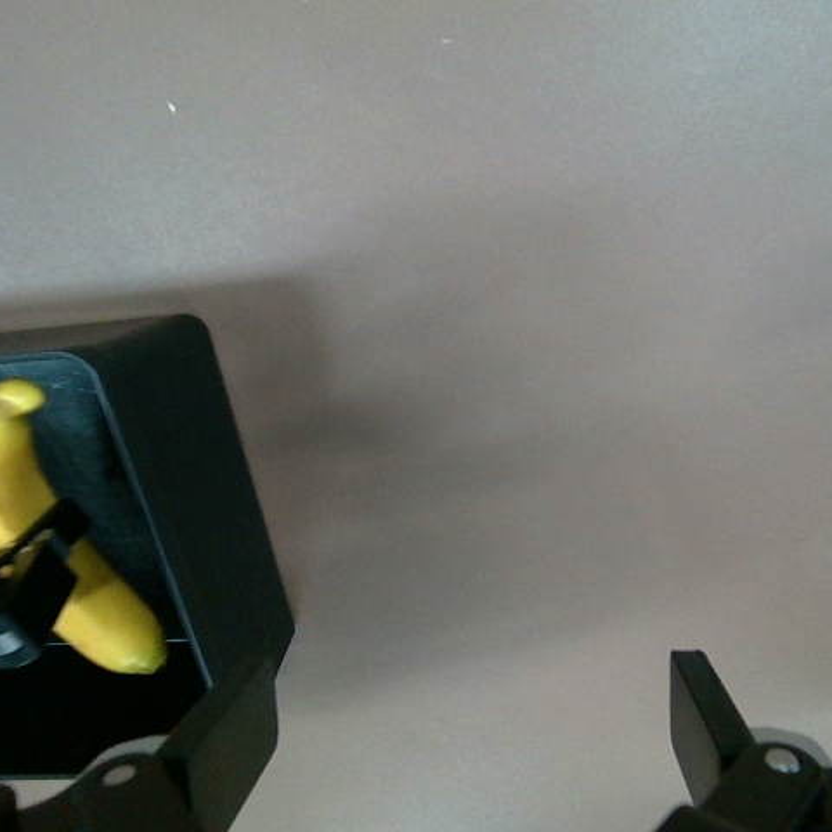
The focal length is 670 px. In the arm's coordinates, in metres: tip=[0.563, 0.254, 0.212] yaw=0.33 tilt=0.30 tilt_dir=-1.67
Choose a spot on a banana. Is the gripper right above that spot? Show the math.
Banana: pixel (106, 623)
Where the gripper would land: (541, 383)
Gap right in the image ≈ -0.226 m
Gap up in the image ≈ -0.115 m
Image right, in the arm's axes = (cos(yaw), sin(yaw)) = (cos(0.33), sin(0.33)) = (0.946, 0.324)
Image up, in the arm's axes = (-sin(yaw), cos(yaw)) = (-0.324, 0.946)
Move = gap right × image right + gap up × image up = -0.226 × (0.946, 0.324) + (-0.115) × (-0.324, 0.946) = (-0.177, -0.182) m
Target = tip + move = (0.563, 0.254) + (-0.177, -0.182) = (0.386, 0.072) m
Distance to move = √((-0.177)² + (-0.182)²) = 0.254 m
Lined up (within 0.02 m)? 0.254 ≥ 0.02, so no
